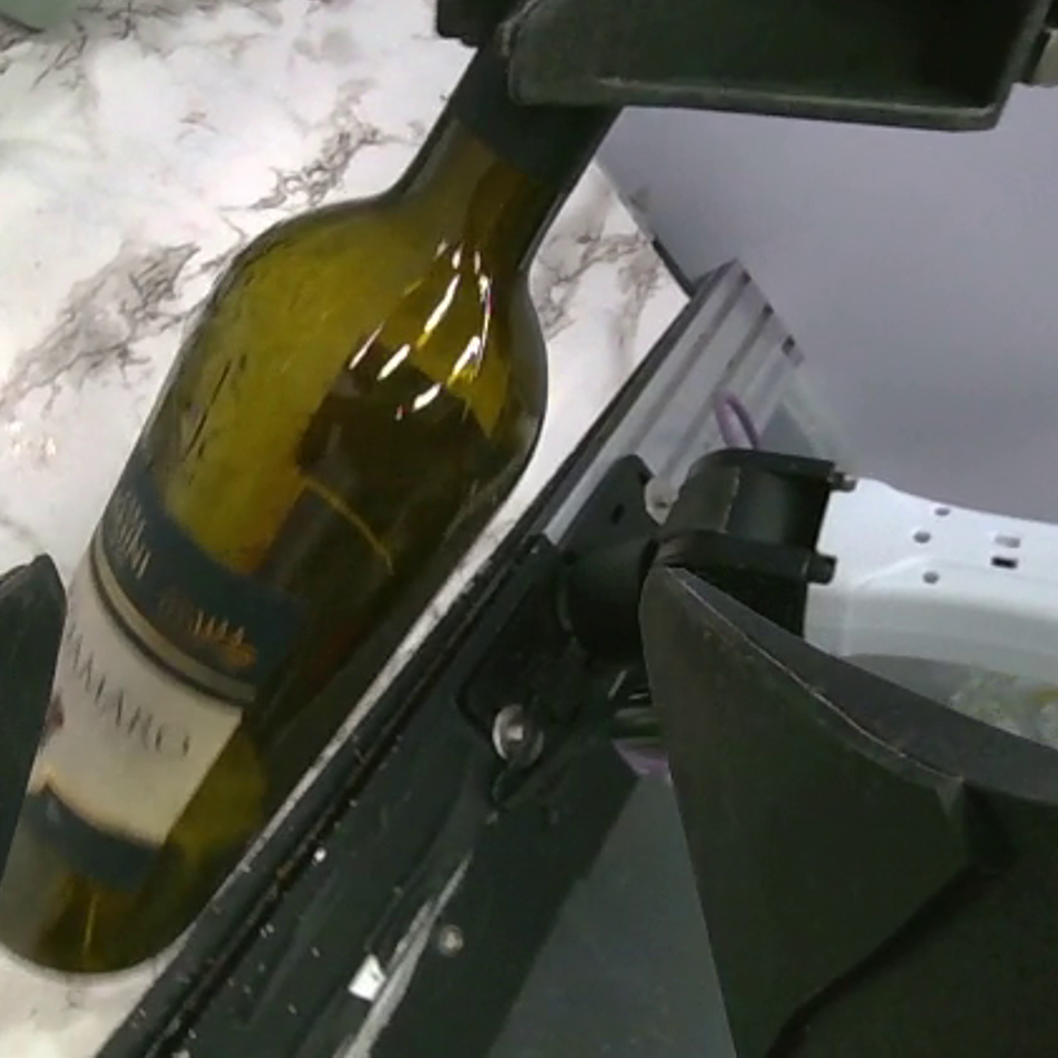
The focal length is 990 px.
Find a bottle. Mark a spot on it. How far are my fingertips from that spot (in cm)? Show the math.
Where the fingertips would meet: pixel (350, 592), depth ≈ 14.9 cm
Bottle: pixel (345, 423), depth ≈ 18.1 cm
Ahead = object depth - fingertip depth = 18.1 - 14.9 = 3.2 cm
Right of the fingertips ≈ -0.2 cm
Down from the fingertips ≈ -2.7 cm
Distance = sqrt(ahead^2 + right^2 + down^2) = sqrt(3.2^2 + (-0.2)^2 + (-2.7)^2) = 4.2 cm
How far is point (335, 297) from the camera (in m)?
0.179
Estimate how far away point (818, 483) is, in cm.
41.8
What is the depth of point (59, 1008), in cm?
33.9
